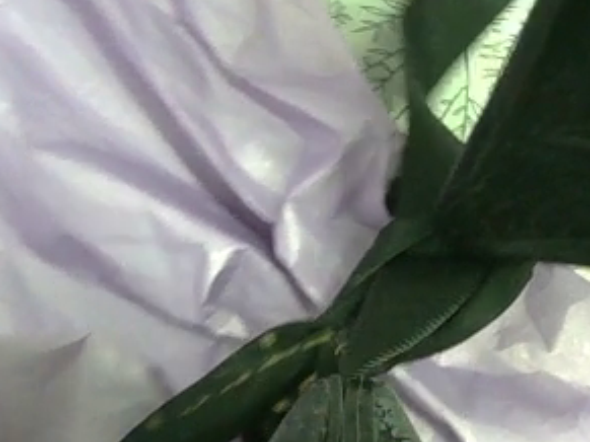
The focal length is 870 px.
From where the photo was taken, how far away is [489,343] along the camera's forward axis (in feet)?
0.590

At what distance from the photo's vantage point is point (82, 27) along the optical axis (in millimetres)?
200

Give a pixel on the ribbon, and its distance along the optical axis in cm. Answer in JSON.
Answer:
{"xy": [406, 303], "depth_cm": 15.6}

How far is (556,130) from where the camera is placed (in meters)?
0.129

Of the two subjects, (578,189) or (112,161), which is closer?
(578,189)

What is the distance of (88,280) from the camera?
195 millimetres

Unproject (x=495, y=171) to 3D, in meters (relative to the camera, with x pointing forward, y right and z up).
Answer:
(0.142, 0.033, 0.008)

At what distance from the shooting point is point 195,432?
0.497ft

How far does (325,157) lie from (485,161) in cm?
4.8

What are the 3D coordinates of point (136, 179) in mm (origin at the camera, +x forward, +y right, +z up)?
(192, -33, 9)

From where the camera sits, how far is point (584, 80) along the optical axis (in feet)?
0.393

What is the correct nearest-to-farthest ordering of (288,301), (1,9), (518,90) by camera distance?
(518,90) < (288,301) < (1,9)

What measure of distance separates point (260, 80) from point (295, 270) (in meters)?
0.041

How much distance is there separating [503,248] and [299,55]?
2.59 inches

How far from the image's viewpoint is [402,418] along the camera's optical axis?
0.115 metres

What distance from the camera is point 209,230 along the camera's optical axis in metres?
0.186

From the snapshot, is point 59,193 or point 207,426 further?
point 59,193
